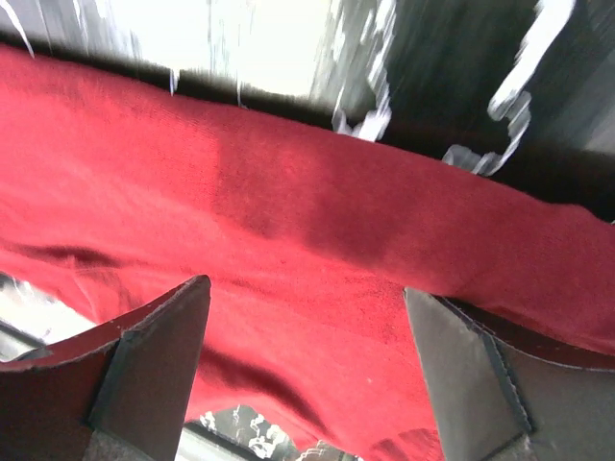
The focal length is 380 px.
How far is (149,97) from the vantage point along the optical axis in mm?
135

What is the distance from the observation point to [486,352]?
8.2 cm

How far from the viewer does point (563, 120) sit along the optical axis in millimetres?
98

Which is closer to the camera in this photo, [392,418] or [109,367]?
[109,367]

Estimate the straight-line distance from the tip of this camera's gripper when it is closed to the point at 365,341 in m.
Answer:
0.043

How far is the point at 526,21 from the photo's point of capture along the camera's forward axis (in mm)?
88

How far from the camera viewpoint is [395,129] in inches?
4.57

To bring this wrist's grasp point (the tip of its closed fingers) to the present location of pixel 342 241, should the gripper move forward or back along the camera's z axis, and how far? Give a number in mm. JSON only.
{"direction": "back", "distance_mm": 21}

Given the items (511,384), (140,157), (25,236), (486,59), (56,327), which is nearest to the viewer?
(511,384)

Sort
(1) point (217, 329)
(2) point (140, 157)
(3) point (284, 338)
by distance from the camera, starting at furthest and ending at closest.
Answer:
(1) point (217, 329) > (3) point (284, 338) > (2) point (140, 157)

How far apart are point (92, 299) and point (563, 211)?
0.264 m

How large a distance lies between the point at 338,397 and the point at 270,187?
13.2 centimetres

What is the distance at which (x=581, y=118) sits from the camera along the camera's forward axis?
0.316ft

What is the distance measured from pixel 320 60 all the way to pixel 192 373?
0.109 meters

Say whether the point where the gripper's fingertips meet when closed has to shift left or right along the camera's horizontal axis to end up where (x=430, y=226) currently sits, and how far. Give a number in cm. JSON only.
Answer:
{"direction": "right", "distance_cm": 3.8}

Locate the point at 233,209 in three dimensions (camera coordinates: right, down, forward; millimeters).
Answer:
(-29, -9, 140)

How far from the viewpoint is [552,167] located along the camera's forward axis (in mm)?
106

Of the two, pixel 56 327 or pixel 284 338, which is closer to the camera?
pixel 284 338

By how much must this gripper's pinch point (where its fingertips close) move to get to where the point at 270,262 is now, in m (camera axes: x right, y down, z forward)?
(-0.015, -0.008, 0.009)

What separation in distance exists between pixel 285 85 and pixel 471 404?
0.105 metres

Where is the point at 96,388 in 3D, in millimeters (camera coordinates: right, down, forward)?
(-41, 30, 71)

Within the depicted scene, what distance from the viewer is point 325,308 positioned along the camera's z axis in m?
0.166

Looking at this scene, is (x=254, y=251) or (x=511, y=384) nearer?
(x=511, y=384)

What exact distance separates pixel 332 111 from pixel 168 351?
8.8 centimetres

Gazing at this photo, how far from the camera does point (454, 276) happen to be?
11.5 cm

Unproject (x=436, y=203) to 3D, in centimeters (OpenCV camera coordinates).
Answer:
(3.7, -0.9, 11.1)

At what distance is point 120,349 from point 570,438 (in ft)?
0.283
